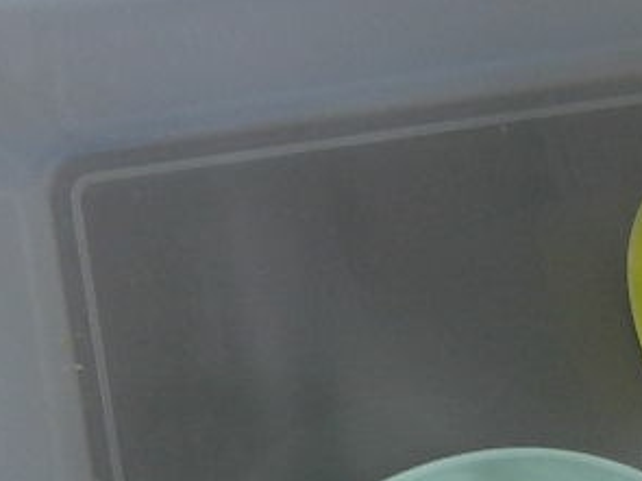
Operator: Checking: how far is the spot at x=553, y=179 from my camera right now? [metres] Just the number.
Robot: 0.238
Operator: The spot at x=421, y=377 is less than 0.5 m from camera, true?
Robot: Yes.
Operator: How far away does the spot at x=582, y=303 sit from the point where this was shot? [metres] Just the number.
Robot: 0.237
